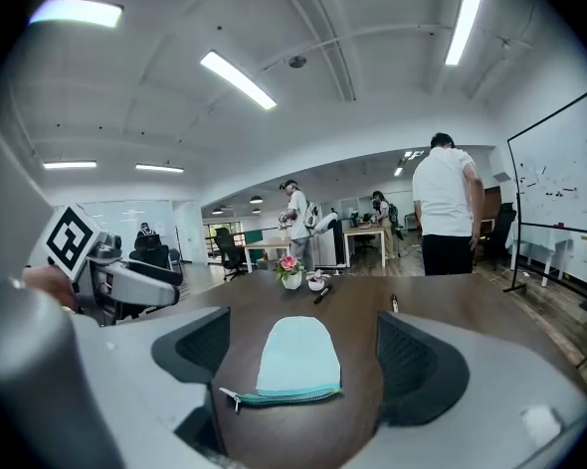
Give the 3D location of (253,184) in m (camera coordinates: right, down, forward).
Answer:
(-0.995, -1.237, 3.553)

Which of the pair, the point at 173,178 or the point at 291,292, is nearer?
the point at 291,292

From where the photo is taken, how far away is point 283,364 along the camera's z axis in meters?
0.224

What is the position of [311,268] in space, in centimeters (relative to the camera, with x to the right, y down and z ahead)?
(29.2, 54.8, 233.7)

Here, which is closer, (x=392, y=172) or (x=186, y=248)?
(x=392, y=172)

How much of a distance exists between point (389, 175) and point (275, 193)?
13.340 feet

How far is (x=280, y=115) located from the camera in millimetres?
2895

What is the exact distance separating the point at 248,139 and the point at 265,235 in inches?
99.16

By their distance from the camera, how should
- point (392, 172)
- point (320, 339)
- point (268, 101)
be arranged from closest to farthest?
point (320, 339)
point (268, 101)
point (392, 172)

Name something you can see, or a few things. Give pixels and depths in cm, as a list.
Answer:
- pouch (298,360): 23.0 cm

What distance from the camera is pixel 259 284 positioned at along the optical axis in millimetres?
709

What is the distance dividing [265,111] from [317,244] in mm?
3123

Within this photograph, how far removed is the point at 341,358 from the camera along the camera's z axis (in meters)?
0.235

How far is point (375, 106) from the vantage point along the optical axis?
6.669 ft

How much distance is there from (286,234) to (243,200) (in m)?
3.290

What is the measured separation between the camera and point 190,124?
8.730ft

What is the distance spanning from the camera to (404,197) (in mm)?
4406

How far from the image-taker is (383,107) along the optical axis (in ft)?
6.467
